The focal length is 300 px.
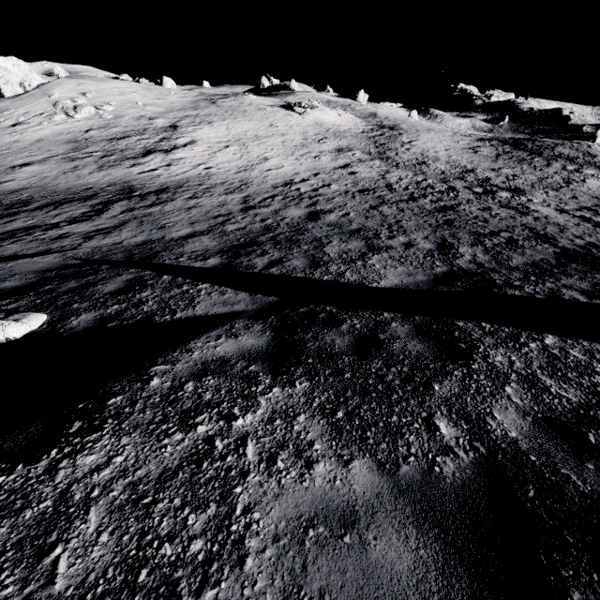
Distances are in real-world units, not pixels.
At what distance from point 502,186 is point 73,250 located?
911 inches

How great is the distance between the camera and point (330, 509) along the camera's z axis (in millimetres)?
1853

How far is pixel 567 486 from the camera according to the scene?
2.04m

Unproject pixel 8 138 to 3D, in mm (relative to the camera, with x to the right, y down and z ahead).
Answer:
(-21696, -12053, 22359)

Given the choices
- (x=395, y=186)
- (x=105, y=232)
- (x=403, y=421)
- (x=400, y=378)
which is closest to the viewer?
(x=403, y=421)

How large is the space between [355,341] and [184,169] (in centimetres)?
1939

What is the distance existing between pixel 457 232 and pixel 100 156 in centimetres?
2267

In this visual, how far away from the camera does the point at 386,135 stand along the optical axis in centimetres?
3459

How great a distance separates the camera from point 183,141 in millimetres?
24156

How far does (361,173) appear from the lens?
66.4 feet

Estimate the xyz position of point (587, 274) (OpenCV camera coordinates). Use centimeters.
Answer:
(658, -59, 687)

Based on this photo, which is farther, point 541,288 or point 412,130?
point 412,130

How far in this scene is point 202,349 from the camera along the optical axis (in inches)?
146

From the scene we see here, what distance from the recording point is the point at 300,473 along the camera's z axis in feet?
6.83

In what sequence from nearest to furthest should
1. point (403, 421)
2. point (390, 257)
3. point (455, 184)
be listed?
point (403, 421) → point (390, 257) → point (455, 184)

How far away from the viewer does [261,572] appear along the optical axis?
1.49 meters

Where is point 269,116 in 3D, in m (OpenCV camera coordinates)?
(-3.35, -20.12, 32.94)

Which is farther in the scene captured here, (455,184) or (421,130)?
(421,130)

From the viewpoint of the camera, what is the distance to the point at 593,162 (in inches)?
996

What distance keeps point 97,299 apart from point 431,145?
3399 centimetres

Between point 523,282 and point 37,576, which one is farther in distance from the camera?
point 523,282

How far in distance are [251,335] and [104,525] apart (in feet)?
8.98

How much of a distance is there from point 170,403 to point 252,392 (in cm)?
74
